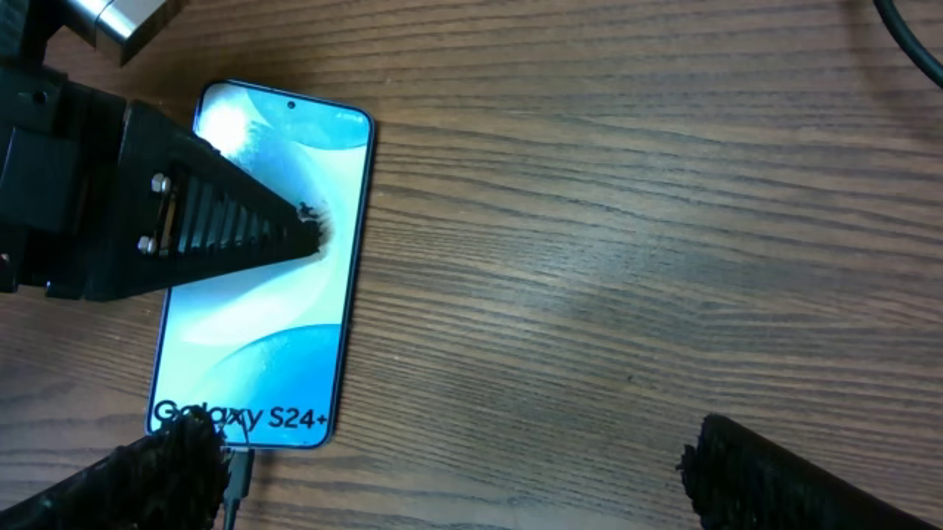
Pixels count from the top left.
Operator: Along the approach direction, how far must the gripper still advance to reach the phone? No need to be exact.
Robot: ~0.11 m
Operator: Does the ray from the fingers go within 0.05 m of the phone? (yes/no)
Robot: no
